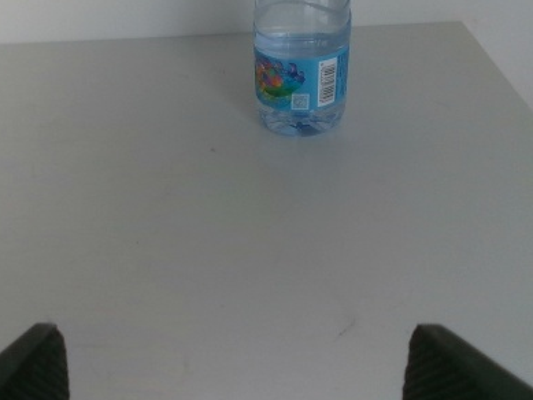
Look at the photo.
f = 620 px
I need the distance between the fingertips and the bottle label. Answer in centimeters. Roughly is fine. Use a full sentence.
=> The Euclidean distance from the gripper fingertips to the bottle label is 34 cm.
